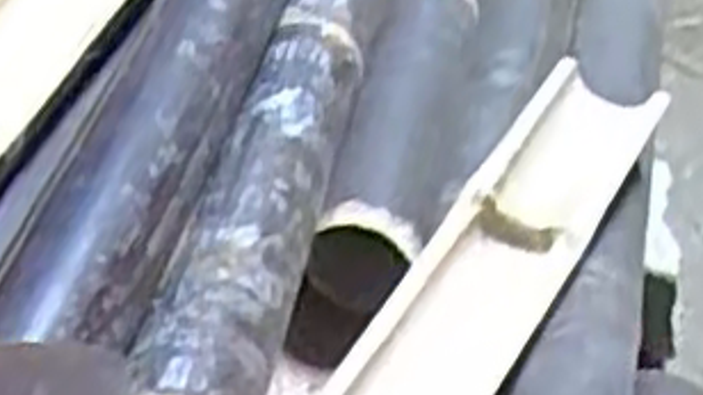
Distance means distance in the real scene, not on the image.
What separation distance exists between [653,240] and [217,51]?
28.9cm

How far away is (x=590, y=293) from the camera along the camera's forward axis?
737 mm

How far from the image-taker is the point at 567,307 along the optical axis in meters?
0.72

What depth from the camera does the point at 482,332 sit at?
2.302 feet

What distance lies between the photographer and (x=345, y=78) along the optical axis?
0.77 m

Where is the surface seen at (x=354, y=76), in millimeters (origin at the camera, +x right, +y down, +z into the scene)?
(2, -65, 783)

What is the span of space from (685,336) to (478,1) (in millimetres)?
243

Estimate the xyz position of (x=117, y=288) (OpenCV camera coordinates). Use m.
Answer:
(-0.093, 0.036, 0.575)

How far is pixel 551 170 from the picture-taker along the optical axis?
77.8 cm

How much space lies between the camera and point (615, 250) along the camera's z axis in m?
0.76

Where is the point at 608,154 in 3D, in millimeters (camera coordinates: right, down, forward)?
(136, -23, 790)

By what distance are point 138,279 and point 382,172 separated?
21.4 cm

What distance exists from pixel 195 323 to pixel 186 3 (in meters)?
0.19

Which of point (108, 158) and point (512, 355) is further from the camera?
point (512, 355)

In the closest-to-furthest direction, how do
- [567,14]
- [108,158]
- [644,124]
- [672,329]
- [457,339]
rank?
[108,158] → [457,339] → [644,124] → [672,329] → [567,14]

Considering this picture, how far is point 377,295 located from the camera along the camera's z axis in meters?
0.72

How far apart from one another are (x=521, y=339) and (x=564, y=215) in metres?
0.08

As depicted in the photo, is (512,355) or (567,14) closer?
(512,355)

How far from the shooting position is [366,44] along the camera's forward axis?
807mm

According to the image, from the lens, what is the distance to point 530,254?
29.13 inches

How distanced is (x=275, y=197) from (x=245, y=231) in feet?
0.09

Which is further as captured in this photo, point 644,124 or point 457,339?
point 644,124

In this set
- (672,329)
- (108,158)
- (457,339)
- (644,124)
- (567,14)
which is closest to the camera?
(108,158)
